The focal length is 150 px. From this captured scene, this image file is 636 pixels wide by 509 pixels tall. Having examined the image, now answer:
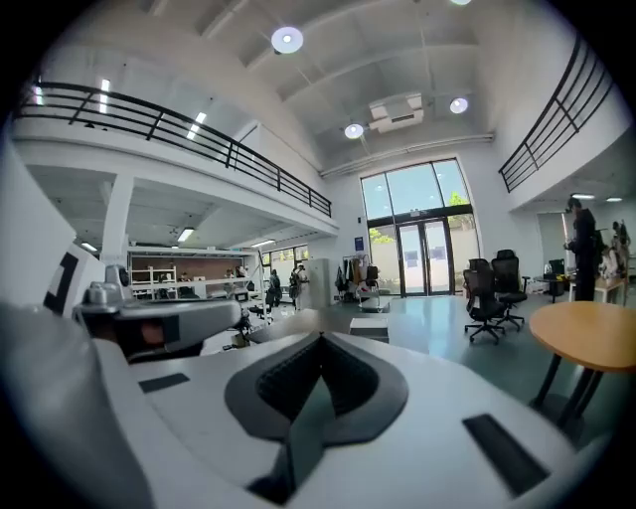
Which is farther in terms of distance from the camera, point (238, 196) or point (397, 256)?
point (397, 256)

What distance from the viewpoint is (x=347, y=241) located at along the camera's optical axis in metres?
5.092

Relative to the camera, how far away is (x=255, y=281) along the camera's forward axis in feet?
23.587

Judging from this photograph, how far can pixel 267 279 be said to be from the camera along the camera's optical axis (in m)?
7.146

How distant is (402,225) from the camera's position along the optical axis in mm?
4487

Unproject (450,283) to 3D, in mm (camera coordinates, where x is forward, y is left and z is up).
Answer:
(3707, -3918, -845)

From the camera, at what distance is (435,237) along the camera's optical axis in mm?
3995

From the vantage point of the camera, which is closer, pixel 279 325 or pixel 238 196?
pixel 279 325

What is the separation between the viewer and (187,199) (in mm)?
2081

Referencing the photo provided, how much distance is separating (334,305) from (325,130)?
5900mm

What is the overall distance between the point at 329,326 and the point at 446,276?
460.1cm

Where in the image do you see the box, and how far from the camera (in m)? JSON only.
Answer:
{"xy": [368, 324], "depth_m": 0.935}

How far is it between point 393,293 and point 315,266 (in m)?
2.781

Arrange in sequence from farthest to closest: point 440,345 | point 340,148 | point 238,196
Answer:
point 340,148
point 238,196
point 440,345

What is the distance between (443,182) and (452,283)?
3.229 metres

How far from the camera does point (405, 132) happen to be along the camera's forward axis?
3.798 metres

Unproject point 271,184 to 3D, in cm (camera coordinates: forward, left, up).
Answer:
(309.9, 114.2, 162.4)

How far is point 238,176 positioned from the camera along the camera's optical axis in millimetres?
2085
